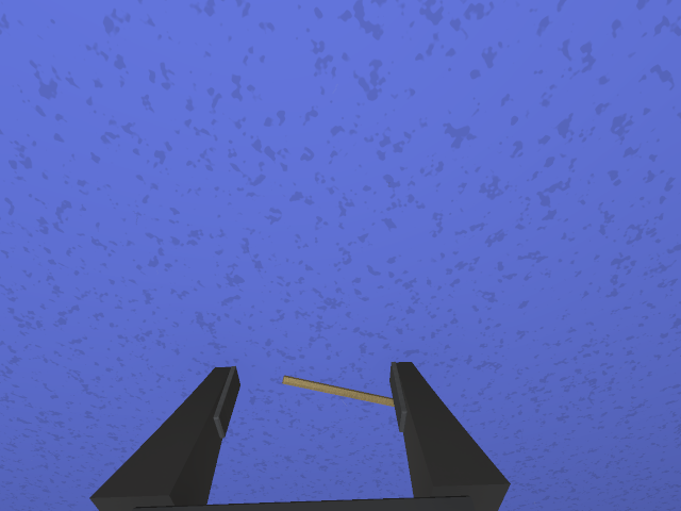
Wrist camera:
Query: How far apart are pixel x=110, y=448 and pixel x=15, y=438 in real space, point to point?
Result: About 0.046 metres.
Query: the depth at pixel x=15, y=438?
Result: About 0.160 metres.
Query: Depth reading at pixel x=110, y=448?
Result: About 0.166 metres.
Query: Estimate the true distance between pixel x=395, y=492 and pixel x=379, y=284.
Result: About 0.159 metres.
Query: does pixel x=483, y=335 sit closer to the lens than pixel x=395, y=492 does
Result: Yes.
